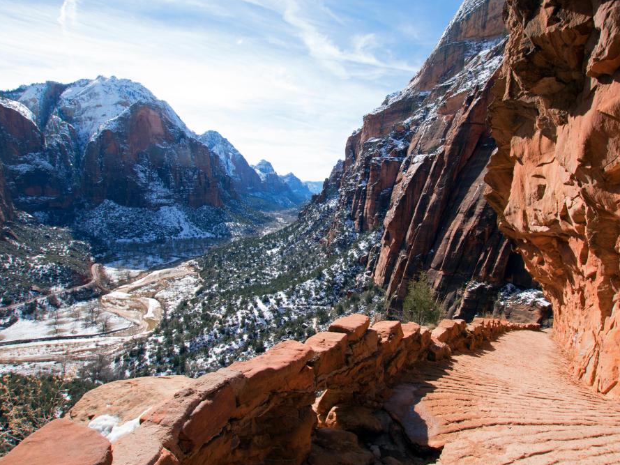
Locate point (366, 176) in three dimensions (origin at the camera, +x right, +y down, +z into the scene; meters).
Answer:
(11.63, -11.44, 72.45)

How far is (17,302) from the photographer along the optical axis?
219 feet

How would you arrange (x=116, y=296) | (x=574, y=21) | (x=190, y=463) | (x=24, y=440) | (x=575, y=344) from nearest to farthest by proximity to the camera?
1. (x=24, y=440)
2. (x=190, y=463)
3. (x=574, y=21)
4. (x=575, y=344)
5. (x=116, y=296)

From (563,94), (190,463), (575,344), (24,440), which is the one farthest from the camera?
(575,344)

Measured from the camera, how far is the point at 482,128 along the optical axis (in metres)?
40.5

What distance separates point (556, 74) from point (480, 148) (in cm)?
3432

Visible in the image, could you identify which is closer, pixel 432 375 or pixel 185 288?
pixel 432 375

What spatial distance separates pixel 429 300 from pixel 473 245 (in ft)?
29.6

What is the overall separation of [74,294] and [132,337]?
30184 millimetres

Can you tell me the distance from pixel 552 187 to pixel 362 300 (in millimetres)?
36022

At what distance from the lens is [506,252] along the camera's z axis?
36.0m

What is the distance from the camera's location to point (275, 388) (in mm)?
5403

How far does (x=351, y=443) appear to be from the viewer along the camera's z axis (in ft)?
20.5

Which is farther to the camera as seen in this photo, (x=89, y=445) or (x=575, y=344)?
(x=575, y=344)

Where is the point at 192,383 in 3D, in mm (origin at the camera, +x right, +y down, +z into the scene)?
(-1691, 2167, 5287)

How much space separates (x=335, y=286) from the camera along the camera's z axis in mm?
52311

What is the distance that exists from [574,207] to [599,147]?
2775mm

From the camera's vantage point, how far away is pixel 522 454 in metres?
5.14

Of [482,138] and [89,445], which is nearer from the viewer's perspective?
[89,445]

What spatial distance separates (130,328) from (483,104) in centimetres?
6095

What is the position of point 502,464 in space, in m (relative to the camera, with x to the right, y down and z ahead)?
(2.68, 3.21, 4.99)

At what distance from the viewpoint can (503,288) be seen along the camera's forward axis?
3594cm

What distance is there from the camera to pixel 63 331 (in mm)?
58981
